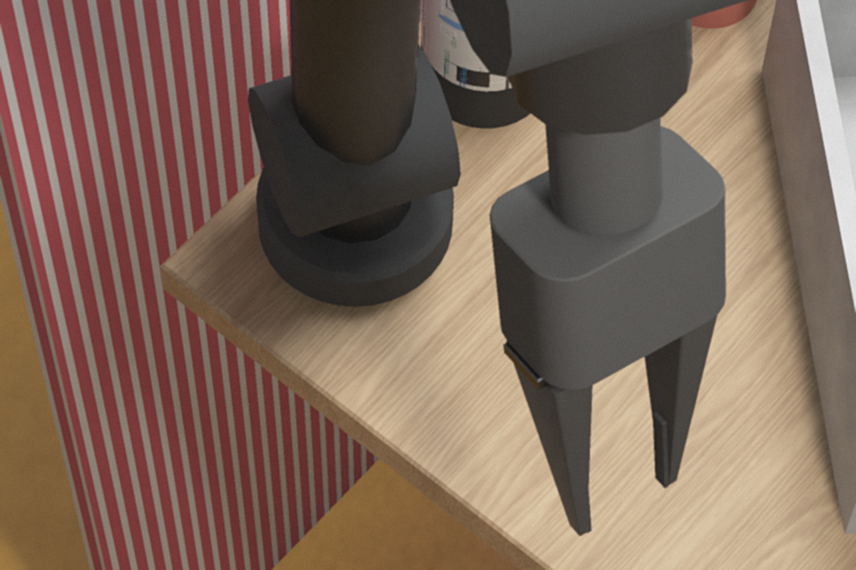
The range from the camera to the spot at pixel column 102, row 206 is 1.7m.
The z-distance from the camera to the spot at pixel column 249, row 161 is 1.8m.
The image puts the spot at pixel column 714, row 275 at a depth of 1.0m.
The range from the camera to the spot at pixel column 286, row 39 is 1.8m.
